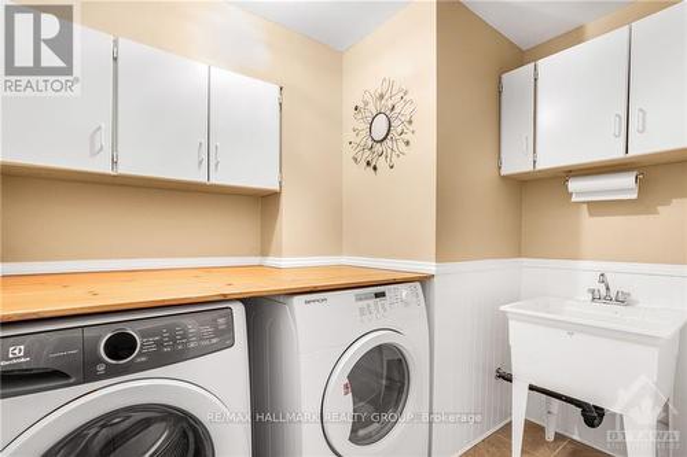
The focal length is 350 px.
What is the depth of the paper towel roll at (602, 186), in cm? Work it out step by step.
Opposite edges: (567, 189), (638, 184)
Actual size ≈ 37.6 cm
Size in pixels = sqrt((638 - 567)^2 + (189 - 184)^2) = 71 px
Distance from the camera = focal length * actual size / size in pixels = 350 * 37.6 / 71 = 185.4 cm
